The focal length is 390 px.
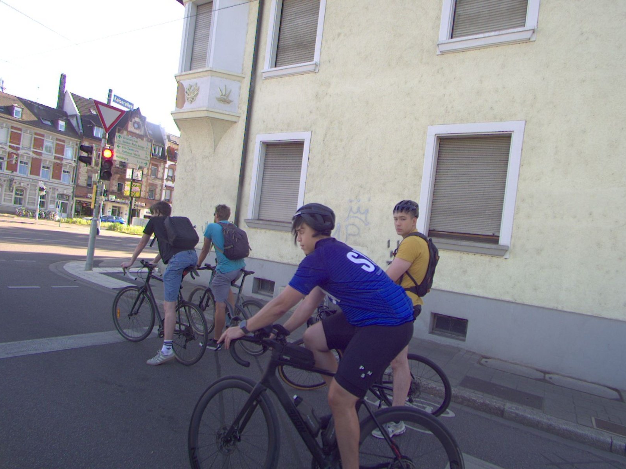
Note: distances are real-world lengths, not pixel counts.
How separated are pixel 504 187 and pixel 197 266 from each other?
4.90m

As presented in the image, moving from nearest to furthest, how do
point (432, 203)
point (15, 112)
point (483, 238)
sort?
1. point (483, 238)
2. point (432, 203)
3. point (15, 112)

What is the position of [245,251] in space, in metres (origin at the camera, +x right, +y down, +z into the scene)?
(-0.88, 0.22, 5.00)

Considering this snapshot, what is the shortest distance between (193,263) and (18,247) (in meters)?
12.8

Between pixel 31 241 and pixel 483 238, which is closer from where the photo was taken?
pixel 483 238

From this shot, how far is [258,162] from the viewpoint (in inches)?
351

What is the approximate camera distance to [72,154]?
55227mm

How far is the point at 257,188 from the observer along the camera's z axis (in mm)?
8942

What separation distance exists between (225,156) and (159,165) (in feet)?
204

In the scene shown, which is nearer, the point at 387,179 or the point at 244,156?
the point at 387,179

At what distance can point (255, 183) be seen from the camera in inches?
351

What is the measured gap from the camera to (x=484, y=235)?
251 inches

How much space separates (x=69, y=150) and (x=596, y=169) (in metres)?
63.2

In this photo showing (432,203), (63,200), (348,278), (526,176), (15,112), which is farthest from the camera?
(63,200)

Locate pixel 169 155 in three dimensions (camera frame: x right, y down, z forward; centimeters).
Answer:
(-2501, -1322, 6829)

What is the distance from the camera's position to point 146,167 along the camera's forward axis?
1125 centimetres

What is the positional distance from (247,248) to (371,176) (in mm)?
3289

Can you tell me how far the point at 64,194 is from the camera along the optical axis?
54603 mm

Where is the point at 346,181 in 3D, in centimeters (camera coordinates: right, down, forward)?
(67, -100, 764)

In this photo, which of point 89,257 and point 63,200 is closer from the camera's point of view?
point 89,257

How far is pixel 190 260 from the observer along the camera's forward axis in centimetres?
440

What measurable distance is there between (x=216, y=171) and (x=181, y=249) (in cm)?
565

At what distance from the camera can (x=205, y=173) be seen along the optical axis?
9899 millimetres
